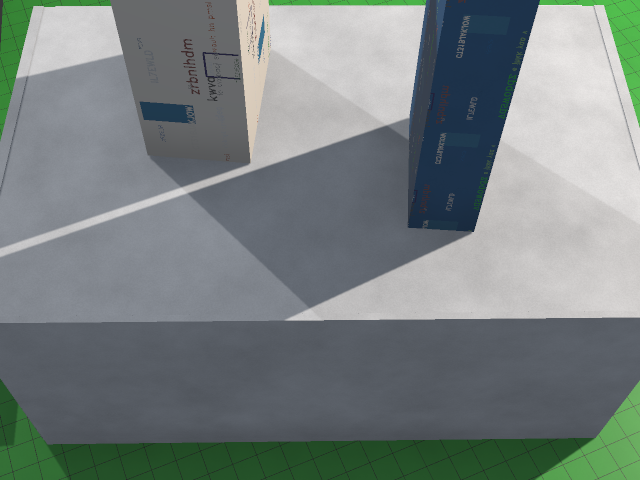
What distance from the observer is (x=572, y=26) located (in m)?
0.579

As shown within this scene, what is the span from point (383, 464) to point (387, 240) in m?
0.189

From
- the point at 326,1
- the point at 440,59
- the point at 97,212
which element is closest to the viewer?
the point at 440,59

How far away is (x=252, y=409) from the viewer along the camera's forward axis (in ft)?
1.807

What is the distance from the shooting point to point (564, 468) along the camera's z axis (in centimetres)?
59.1

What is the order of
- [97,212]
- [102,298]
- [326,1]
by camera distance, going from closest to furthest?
[102,298], [97,212], [326,1]

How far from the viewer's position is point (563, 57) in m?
0.563

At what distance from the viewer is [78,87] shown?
543mm

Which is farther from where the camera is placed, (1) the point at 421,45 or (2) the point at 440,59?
(1) the point at 421,45

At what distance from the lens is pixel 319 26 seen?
0.576 metres

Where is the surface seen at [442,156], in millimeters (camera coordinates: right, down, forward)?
(61, -42, 431)

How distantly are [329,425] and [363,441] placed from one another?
38 millimetres

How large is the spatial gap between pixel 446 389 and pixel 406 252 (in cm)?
10.4

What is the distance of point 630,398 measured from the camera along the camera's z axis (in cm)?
62.0

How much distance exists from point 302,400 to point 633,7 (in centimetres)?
55.5

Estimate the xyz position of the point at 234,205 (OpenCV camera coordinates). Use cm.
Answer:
(-4.9, -2.0, 49.3)

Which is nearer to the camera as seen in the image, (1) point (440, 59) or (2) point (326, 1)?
(1) point (440, 59)

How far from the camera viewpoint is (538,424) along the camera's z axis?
0.580 meters

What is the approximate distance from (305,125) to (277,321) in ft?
0.446

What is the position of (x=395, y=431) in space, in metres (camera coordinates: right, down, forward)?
(0.051, 0.130, 0.587)

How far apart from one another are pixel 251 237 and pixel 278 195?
33 millimetres

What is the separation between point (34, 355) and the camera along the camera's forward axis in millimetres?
481
